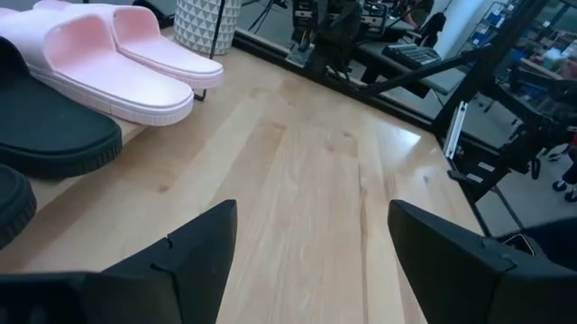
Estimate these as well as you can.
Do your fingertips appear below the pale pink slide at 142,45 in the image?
Yes
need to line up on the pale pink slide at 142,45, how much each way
21.3 centimeters left; 7.4 centimeters up
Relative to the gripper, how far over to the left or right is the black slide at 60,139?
19.0 centimeters left
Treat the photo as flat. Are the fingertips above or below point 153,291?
Above
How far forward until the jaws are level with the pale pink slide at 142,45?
32.8 centimeters
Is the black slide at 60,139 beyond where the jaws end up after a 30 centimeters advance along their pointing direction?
No
